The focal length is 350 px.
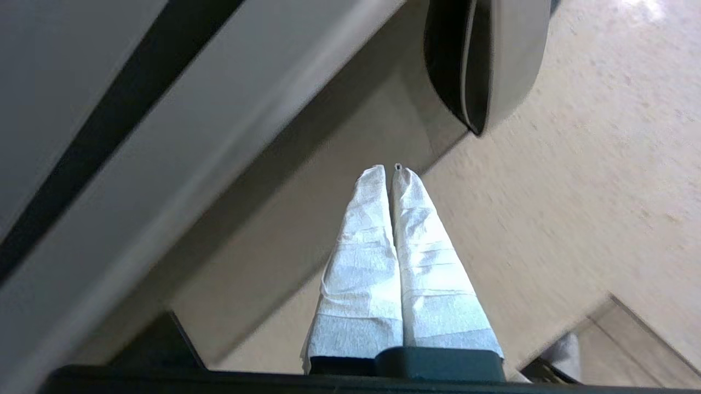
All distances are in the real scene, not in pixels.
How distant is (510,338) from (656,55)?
287mm

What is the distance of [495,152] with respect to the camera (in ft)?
1.13

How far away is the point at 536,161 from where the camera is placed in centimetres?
33.4

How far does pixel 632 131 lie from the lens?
1.027 ft

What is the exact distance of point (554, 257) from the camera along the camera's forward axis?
326 mm

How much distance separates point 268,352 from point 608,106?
427 millimetres

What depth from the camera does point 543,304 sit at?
327mm

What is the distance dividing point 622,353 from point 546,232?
123mm

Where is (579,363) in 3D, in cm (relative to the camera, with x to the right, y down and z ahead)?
(21.0, 15.3, 32.3)

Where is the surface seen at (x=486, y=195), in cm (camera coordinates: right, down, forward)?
(13.1, -0.3, 34.5)

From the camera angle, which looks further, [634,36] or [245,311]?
[245,311]

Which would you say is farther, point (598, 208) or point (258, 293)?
point (258, 293)

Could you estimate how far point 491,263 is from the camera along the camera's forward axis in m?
0.34

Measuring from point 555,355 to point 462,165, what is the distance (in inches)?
7.76

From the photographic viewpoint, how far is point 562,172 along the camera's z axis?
1.074 ft

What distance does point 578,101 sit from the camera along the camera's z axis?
1.071 ft

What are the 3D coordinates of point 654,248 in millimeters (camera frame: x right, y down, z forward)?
(263, 44, 304)

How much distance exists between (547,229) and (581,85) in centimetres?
13.8

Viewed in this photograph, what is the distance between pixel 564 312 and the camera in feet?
1.05

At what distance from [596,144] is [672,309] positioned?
154 millimetres

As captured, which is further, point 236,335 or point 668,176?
point 236,335
